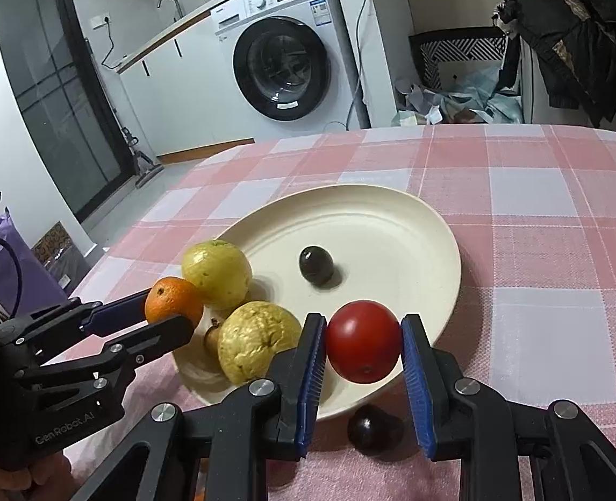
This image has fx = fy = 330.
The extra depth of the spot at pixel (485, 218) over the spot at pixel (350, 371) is 110 millimeters.
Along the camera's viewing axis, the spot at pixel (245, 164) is 458 millimeters out.
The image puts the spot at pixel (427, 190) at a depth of 268 millimeters.
